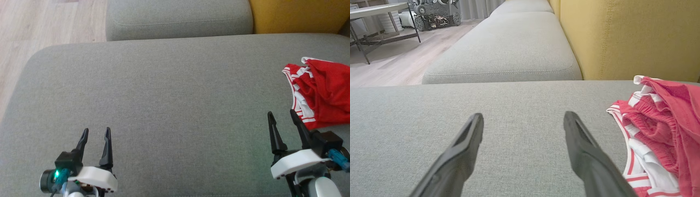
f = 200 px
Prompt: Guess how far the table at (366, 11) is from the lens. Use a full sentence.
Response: The distance between the lens and the table at (366, 11) is 1.772 meters.

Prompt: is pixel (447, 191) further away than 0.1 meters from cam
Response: no

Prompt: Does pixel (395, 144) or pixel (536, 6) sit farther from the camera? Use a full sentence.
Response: In this photo, of pixel (395, 144) and pixel (536, 6), the more distant one is pixel (536, 6).

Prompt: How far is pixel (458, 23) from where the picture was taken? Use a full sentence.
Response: From the viewpoint of this photo, pixel (458, 23) is 3.228 meters away.

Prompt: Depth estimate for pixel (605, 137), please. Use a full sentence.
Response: The photo places pixel (605, 137) at a depth of 0.290 meters.

